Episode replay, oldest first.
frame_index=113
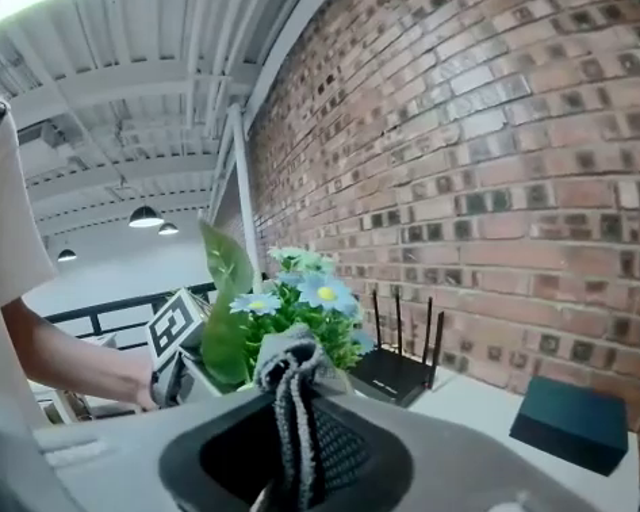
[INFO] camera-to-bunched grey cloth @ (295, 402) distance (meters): 0.081
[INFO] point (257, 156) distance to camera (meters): 1.640
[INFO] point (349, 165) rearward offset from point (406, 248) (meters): 0.164
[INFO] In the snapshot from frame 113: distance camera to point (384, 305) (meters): 0.714
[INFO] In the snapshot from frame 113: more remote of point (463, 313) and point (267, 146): point (267, 146)
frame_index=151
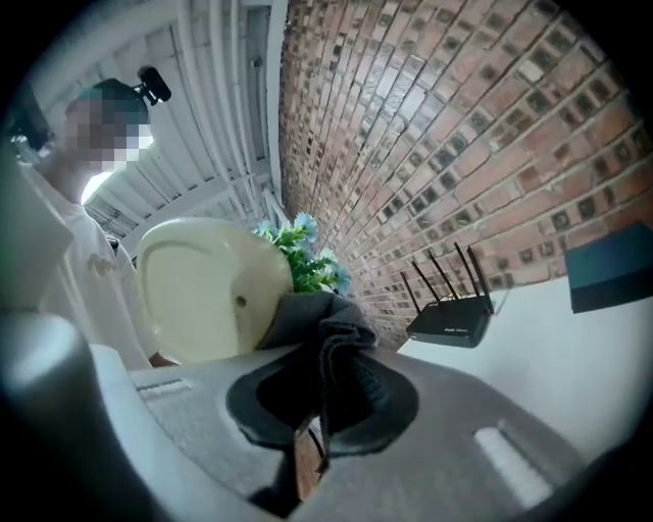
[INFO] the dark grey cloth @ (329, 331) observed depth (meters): 0.097
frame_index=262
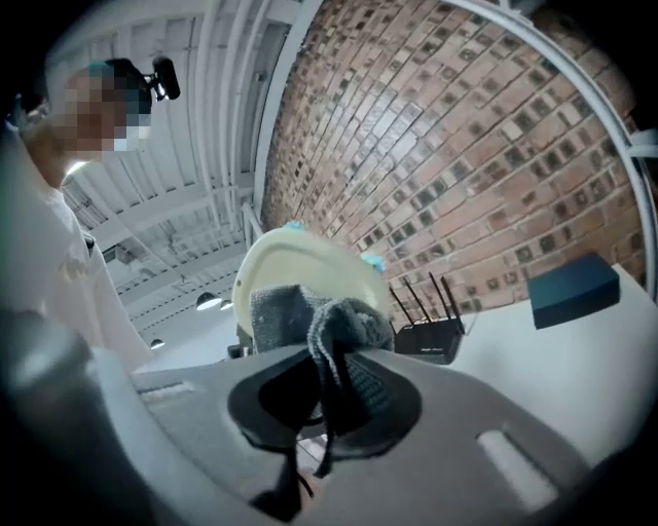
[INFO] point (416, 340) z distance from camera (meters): 0.464
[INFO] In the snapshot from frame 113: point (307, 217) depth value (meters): 1.098
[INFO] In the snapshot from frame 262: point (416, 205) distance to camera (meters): 0.488
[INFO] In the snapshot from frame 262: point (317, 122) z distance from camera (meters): 0.646
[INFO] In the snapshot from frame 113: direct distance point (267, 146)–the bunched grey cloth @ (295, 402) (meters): 1.683
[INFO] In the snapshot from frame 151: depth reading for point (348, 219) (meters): 0.929
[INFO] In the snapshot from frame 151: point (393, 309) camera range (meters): 0.987
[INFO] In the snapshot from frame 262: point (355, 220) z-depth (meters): 0.743
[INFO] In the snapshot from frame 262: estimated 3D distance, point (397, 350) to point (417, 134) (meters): 0.729
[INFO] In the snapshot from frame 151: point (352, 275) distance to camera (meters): 1.286
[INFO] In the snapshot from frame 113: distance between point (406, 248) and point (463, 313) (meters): 0.248
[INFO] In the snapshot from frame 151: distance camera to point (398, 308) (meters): 0.929
